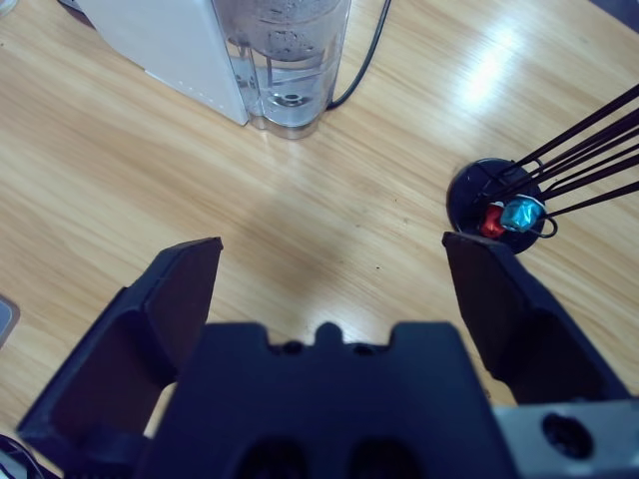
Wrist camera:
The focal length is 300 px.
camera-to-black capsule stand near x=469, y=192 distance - 12.6 inches
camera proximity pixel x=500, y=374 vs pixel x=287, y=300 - pixel x=500, y=374
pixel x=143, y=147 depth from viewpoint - 12.2 inches
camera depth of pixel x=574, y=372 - 2.4 inches
